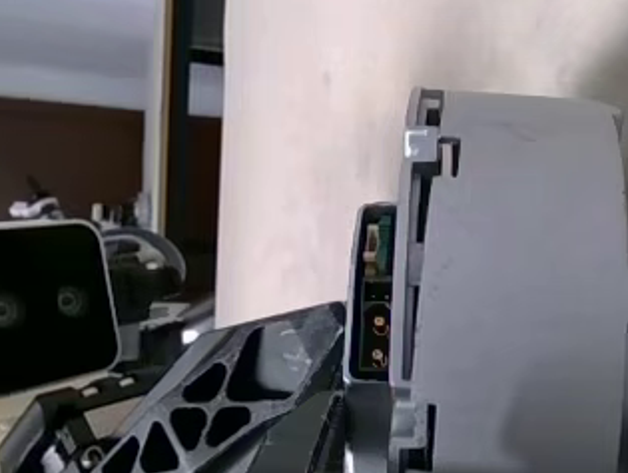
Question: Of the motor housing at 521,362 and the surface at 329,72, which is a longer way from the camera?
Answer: The surface at 329,72 is more distant.

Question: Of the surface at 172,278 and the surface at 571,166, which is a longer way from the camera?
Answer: The surface at 172,278 is more distant.

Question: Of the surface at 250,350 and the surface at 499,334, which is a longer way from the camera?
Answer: The surface at 250,350 is more distant.

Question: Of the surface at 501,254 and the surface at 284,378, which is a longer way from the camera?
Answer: The surface at 284,378 is more distant.

